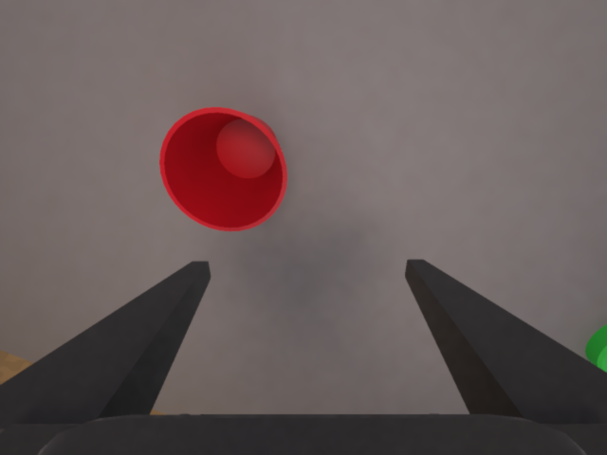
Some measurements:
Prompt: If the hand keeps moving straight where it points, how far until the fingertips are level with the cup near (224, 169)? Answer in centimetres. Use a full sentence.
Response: Along where the gripper points, the separation between its tips and the cup near (224, 169) is 16.9 cm.

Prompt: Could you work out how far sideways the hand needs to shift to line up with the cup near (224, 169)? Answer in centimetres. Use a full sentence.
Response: The lateral shift required before the jaws line up with the cup near (224, 169) is 7.4 cm to the left.

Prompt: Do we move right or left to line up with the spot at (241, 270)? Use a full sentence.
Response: To bring the tool in line with the spot at (241, 270), nudge it left.

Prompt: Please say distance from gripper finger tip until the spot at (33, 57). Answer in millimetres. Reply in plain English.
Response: Straight-line range from the fingertips to the spot at (33, 57): 288 mm.

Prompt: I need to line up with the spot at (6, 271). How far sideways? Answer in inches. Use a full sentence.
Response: Seen from the wrist camera, the spot at (6, 271) is offset from the fingertips by 13.0 in to the left.

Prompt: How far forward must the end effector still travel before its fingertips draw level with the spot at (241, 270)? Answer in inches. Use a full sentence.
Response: In the pointing direction, the distance still to close between the jaws and the spot at (241, 270) is 7.1 in.

